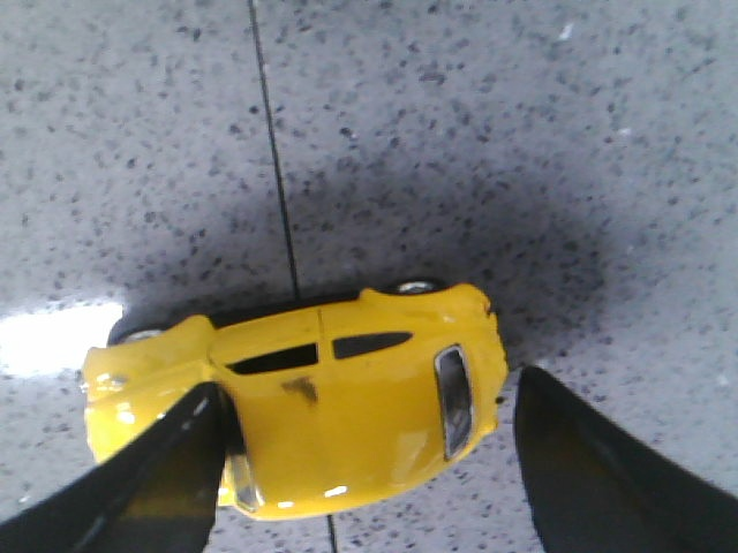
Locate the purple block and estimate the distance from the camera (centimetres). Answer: Not in frame.
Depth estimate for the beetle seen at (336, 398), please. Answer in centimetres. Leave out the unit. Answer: 11.1
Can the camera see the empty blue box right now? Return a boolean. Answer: False
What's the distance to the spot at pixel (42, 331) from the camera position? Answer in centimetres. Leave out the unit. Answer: 14.4
